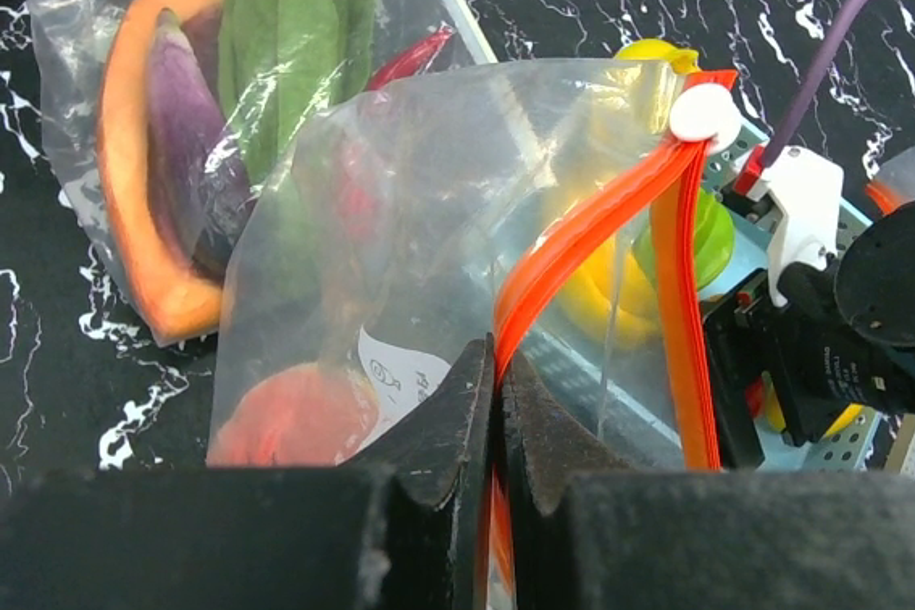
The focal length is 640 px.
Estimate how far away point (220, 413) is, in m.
0.34
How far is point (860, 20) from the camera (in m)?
0.61
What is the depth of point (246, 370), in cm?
32.4
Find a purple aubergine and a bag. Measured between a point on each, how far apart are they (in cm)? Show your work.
Purple aubergine: at (199, 176), depth ≈ 33.1 cm
Bag: at (184, 71), depth ≈ 34.7 cm
Gap across the image ≈ 6.3 cm
Depth gap = 34.7 - 33.1 = 1.6 cm
Straight-line distance = √(gap across the image² + depth gap²) = √(6.3² + 1.6²) = 6.5 cm
